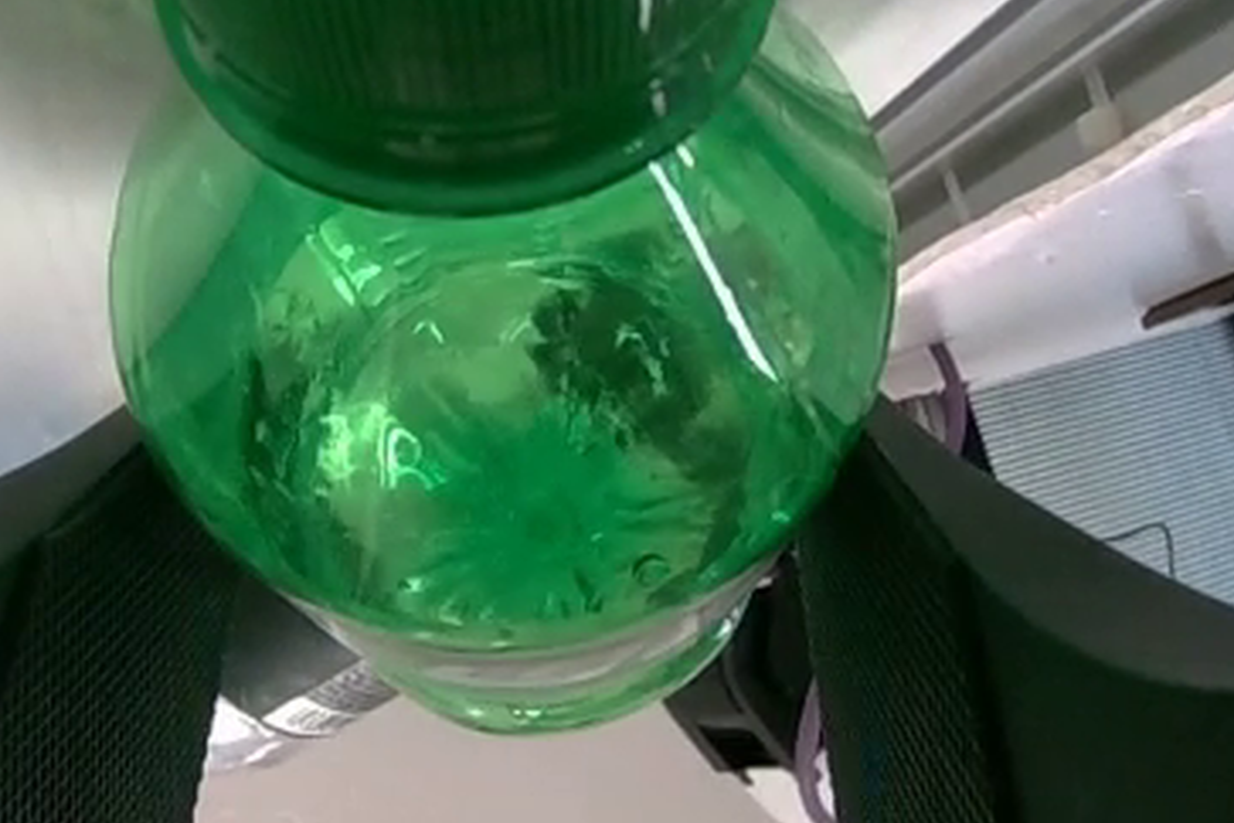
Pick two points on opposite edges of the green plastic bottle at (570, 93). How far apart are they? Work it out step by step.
Physical span ≈ 5.4 cm
Opposite edges: (168, 106), (844, 85)
Apparent span = sqrt((844 - 168)^2 + (106 - 85)^2) = 676 px
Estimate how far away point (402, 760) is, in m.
0.85
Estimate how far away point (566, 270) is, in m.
0.09
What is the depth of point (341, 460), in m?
0.10
